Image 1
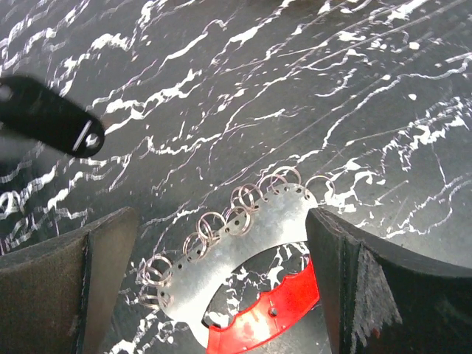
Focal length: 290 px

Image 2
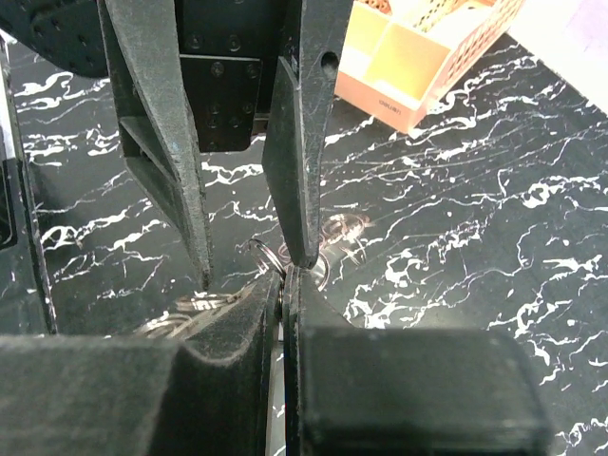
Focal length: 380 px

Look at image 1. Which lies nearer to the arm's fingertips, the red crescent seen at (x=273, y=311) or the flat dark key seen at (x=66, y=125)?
The flat dark key
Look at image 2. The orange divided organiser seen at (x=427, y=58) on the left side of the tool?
No
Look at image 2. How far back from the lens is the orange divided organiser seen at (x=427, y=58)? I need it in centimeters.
44.0 centimeters
